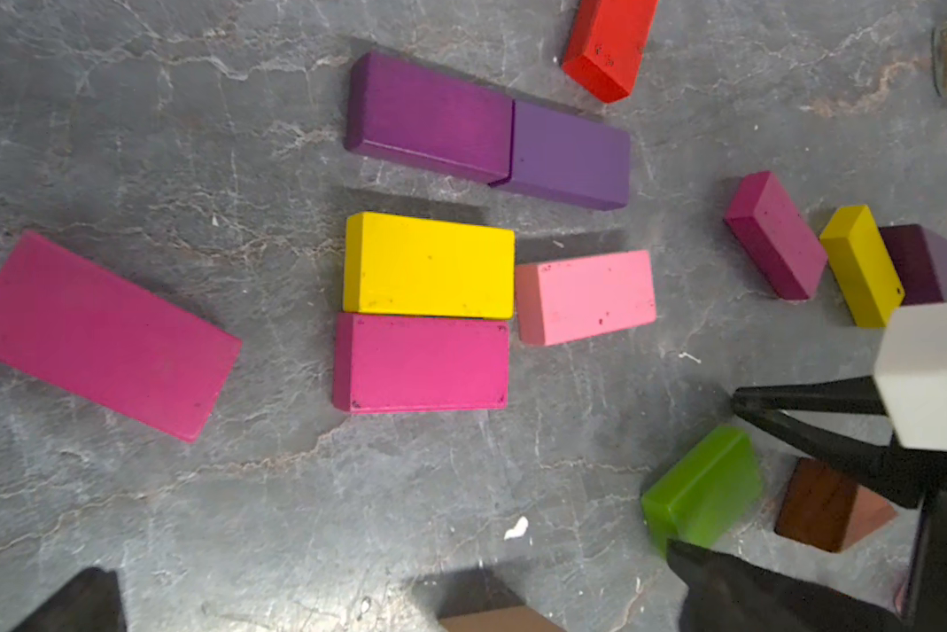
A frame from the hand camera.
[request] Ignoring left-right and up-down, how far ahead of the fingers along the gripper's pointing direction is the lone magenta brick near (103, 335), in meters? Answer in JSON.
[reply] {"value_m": 0.064}
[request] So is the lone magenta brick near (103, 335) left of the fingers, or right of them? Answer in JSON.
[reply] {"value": "left"}
